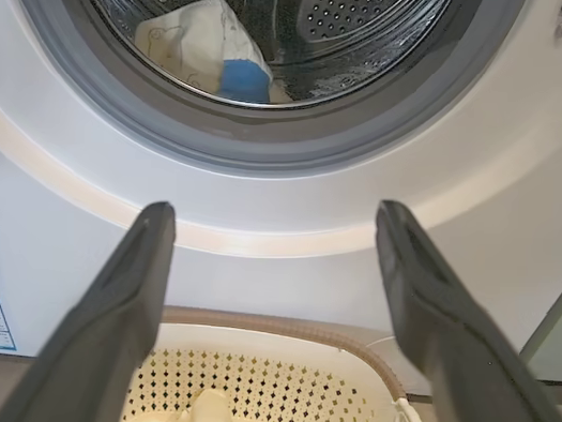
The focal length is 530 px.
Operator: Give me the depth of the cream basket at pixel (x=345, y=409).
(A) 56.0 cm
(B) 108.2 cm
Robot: A
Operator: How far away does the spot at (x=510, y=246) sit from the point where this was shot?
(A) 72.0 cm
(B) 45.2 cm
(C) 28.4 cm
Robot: B
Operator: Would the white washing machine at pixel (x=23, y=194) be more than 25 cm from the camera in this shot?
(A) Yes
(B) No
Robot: A
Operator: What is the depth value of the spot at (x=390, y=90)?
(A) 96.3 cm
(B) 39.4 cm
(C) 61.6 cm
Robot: B
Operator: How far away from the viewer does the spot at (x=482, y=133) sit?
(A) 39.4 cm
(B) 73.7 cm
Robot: A
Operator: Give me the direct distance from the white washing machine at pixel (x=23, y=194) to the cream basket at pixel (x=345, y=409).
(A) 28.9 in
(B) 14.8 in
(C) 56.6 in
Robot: B
